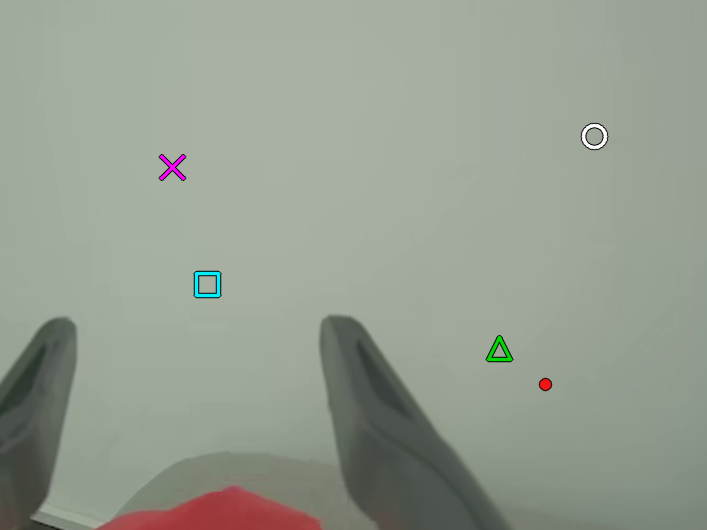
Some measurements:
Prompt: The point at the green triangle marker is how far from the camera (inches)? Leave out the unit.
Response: 23.6

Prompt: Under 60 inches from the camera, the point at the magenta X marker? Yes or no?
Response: Yes

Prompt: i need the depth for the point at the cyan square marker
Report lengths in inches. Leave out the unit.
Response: 24.6

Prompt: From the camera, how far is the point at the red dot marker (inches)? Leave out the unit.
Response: 23.8

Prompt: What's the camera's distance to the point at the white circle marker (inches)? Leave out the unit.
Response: 21.8

